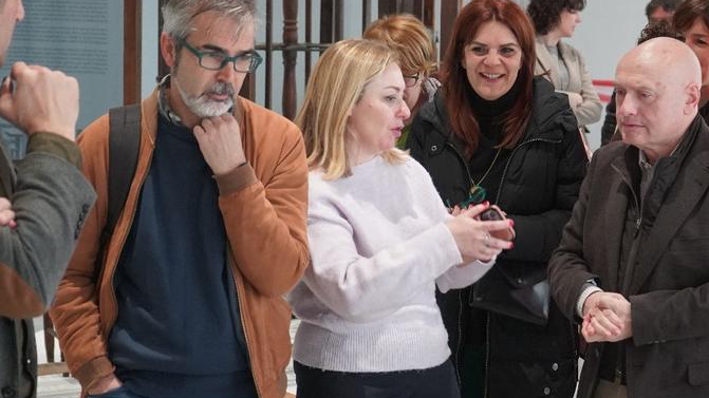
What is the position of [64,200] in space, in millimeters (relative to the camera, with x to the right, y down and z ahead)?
(-411, 2, 1853)

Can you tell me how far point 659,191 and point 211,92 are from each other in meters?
1.02

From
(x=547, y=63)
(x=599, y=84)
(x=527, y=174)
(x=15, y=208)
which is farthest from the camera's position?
(x=599, y=84)

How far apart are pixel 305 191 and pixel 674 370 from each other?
90cm

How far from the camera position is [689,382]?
2715 mm

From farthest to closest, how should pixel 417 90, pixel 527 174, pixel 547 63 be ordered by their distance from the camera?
pixel 547 63
pixel 417 90
pixel 527 174

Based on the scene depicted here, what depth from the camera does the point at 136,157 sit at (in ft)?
8.22

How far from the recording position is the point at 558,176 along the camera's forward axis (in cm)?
323

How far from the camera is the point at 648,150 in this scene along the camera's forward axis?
111 inches

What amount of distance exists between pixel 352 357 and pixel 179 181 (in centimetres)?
52

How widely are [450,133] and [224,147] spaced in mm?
990

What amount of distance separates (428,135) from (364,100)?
1.98 ft

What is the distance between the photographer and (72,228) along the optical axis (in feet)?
6.16

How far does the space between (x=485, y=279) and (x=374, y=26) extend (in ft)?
3.90

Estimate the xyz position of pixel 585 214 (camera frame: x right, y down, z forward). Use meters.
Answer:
(0.55, 0.04, 2.98)

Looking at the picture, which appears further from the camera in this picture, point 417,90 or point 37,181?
point 417,90

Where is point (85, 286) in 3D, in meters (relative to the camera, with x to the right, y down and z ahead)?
(-0.53, 0.17, 2.56)

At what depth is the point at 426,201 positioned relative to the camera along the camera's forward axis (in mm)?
2851

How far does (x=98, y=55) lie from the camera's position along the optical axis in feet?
18.8

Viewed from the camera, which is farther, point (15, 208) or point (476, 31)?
point (476, 31)

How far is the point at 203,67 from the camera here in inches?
96.6

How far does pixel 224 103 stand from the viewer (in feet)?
8.05

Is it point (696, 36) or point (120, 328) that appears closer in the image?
point (120, 328)
